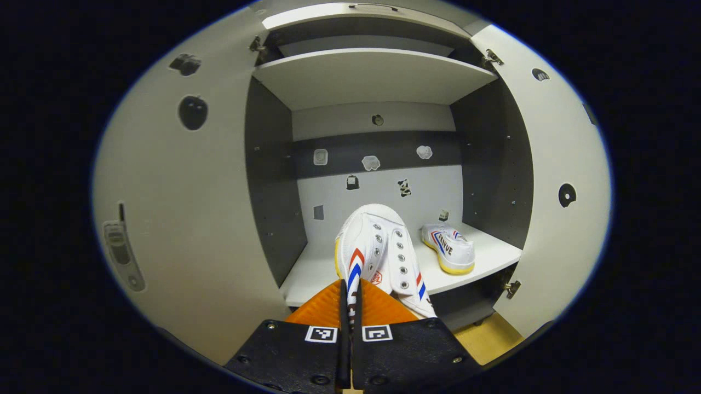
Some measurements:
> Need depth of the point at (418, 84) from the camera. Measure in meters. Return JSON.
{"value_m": 0.335}
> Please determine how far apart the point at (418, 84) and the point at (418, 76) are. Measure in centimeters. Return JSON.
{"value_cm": 4.4}
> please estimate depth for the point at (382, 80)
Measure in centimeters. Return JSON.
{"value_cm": 32.5}
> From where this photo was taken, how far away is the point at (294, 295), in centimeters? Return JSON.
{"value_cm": 20.6}
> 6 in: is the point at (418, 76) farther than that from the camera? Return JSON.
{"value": true}
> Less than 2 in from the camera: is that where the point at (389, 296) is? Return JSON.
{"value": false}
